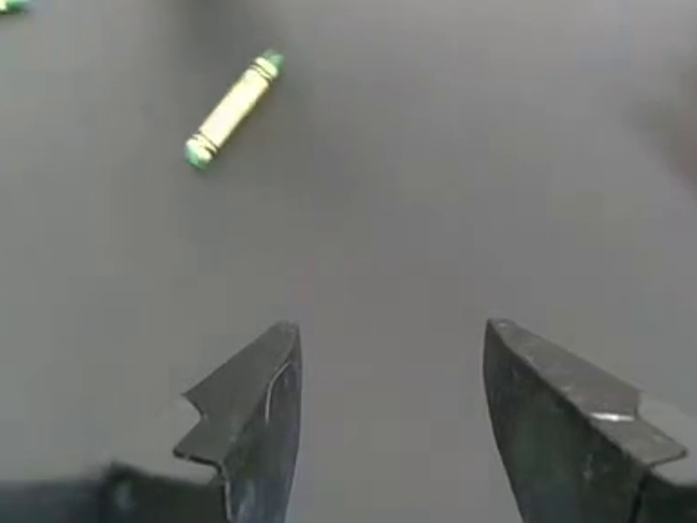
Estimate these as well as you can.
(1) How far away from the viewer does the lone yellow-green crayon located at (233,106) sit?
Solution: About 32.1 cm.
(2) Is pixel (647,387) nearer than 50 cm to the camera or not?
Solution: Yes.
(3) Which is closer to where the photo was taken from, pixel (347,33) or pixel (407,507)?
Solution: Pixel (407,507).
